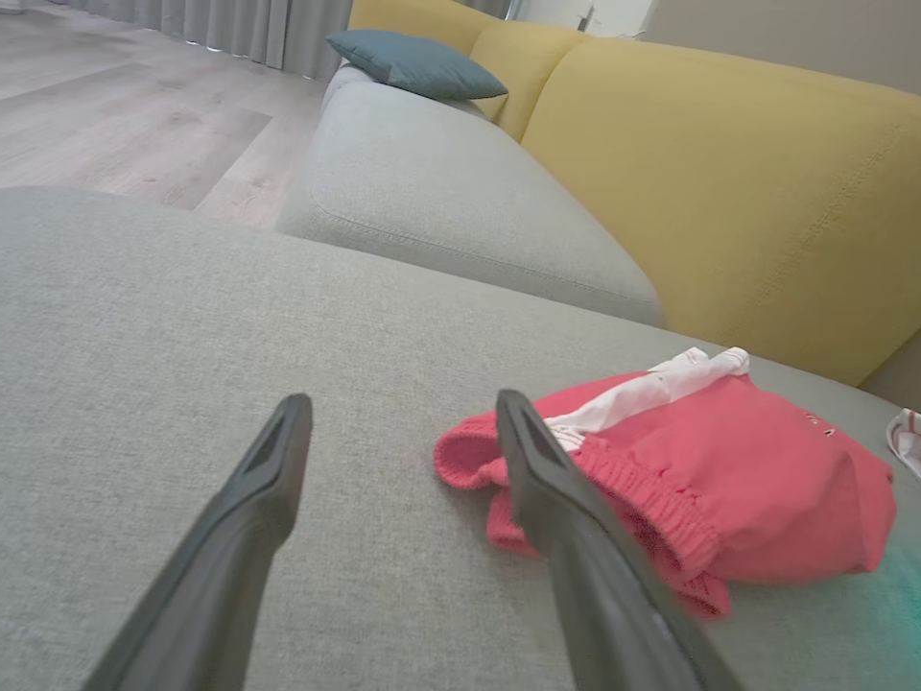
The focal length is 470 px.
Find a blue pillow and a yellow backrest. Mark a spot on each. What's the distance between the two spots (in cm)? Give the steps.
Blue pillow: pixel (415, 66), depth ≈ 145.0 cm
Yellow backrest: pixel (746, 192), depth ≈ 63.6 cm
Offset in the image plane ≈ 82.0 cm
Depth offset = 145.0 - 63.6 = 81.4 cm
Straight-line distance = sqrt(offset in the image plane^2 + depth offset^2) = sqrt(82.0^2 + 81.4^2) = 115.5 cm
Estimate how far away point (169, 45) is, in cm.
277.5
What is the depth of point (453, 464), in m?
0.21
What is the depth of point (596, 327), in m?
0.42
